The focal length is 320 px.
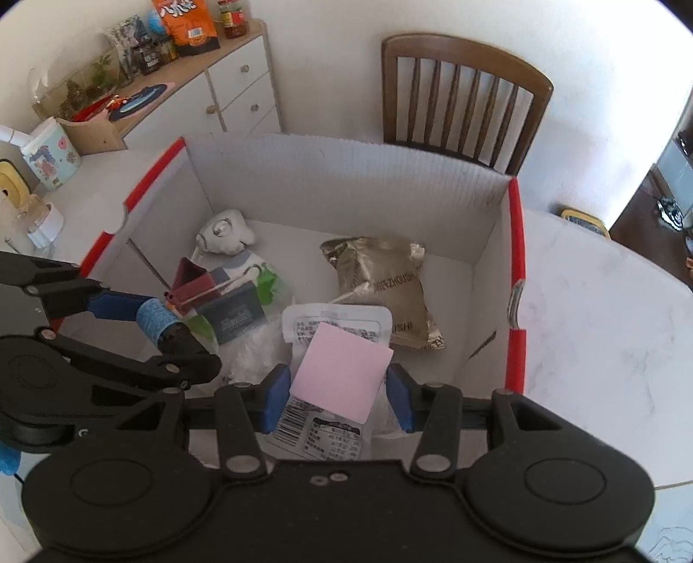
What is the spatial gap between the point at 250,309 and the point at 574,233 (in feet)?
1.093

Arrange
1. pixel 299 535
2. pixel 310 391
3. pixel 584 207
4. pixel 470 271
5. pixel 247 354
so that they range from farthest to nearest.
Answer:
pixel 584 207
pixel 470 271
pixel 247 354
pixel 310 391
pixel 299 535

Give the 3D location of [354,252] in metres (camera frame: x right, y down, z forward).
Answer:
(0.002, -0.032, 0.244)

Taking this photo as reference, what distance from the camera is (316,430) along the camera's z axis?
165mm

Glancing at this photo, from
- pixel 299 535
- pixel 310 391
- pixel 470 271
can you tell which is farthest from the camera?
pixel 470 271

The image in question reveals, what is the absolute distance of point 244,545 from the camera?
0.035m

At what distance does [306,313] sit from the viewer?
19.8 centimetres

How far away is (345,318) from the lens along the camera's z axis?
0.643 feet

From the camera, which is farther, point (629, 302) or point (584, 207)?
point (584, 207)

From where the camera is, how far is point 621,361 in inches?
8.53

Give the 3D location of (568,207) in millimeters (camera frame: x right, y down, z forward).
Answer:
(711, -288, 855)

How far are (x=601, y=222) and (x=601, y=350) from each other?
2.956 feet

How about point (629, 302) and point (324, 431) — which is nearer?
point (324, 431)

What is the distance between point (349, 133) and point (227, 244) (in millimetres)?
842

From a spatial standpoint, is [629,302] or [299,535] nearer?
[299,535]

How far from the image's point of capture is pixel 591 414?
201 millimetres

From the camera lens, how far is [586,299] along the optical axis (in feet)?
0.820

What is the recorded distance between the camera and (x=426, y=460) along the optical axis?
5.8cm

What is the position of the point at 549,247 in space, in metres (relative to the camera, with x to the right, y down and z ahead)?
(0.200, -0.049, 0.280)

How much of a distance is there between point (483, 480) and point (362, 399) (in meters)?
0.085

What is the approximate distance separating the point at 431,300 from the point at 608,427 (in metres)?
0.199

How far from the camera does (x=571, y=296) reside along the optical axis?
25.3cm

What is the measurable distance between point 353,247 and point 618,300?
27.4 cm
